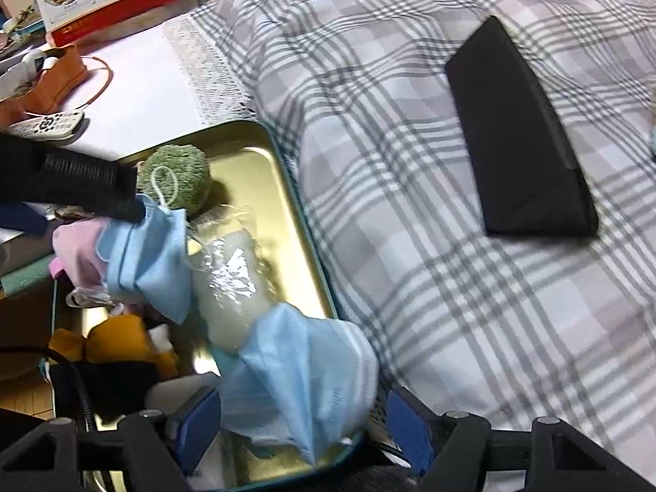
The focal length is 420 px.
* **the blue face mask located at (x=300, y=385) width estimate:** 7.3 centimeters
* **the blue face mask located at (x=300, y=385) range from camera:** 20.1 centimeters
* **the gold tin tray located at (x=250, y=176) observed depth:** 34.9 centimeters
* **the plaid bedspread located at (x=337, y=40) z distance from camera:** 31.5 centimeters
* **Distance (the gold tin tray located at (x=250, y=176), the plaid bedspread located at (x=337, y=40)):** 14.5 centimeters
